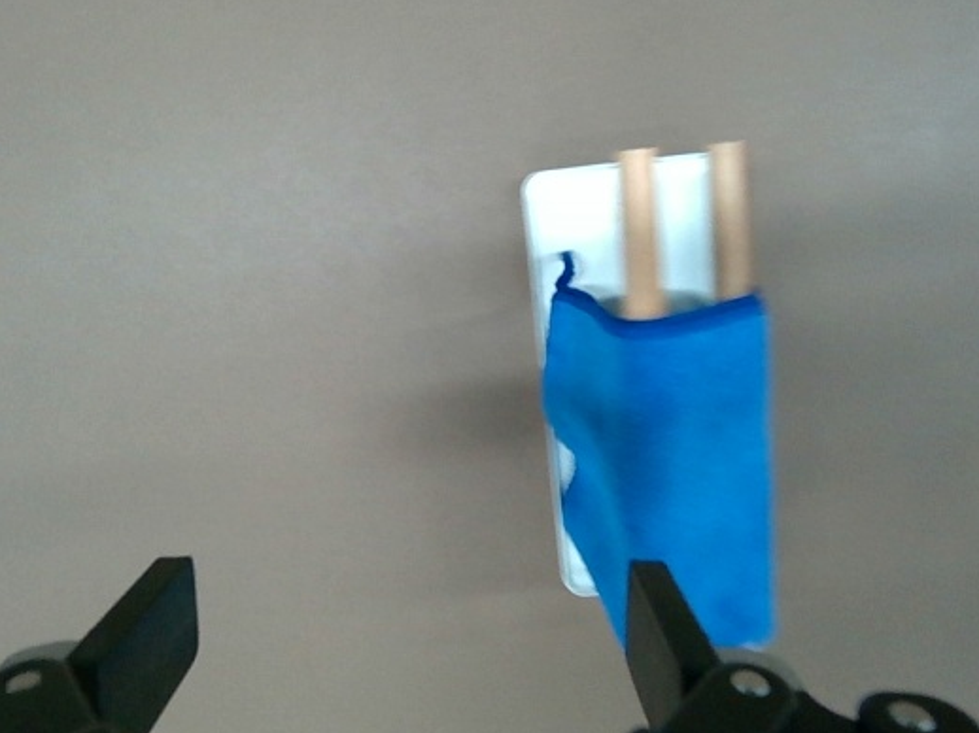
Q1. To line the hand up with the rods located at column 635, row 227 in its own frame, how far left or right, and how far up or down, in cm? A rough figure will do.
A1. right 8cm, then up 9cm

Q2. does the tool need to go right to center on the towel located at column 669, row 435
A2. yes

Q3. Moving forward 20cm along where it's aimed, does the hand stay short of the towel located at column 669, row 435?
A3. no

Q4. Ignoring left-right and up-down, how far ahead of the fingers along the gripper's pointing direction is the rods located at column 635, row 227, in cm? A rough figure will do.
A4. 11cm

